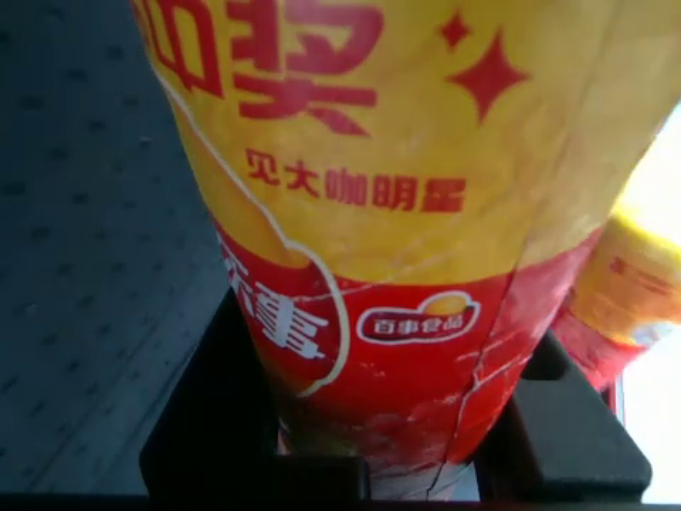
**Question:** Range to the point at (x=34, y=196) (inches)? Return JSON.
**Answer:** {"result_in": 7.4}

**Question:** Tell me: the point at (x=104, y=31) or the point at (x=654, y=253), which is nearer the camera? Return JSON.
**Answer:** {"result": "point at (x=654, y=253)"}

**Question:** Give an estimate of the distance between the point at (x=47, y=466) and the point at (x=58, y=348). Measure in inches. Return JSON.
**Answer:** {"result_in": 2.6}

**Question:** Depth to the point at (x=112, y=119), please. Measure in inches. Return JSON.
**Answer:** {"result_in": 8.6}

**Question:** Could you work out the distance between the point at (x=165, y=202) and the point at (x=654, y=253) (inches)? Return JSON.
**Answer:** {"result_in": 9.7}

**Question:** What is the true 3D distance from the point at (x=112, y=119) to the point at (x=34, y=196) (inches)? Return JSON.
**Answer:** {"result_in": 2.1}

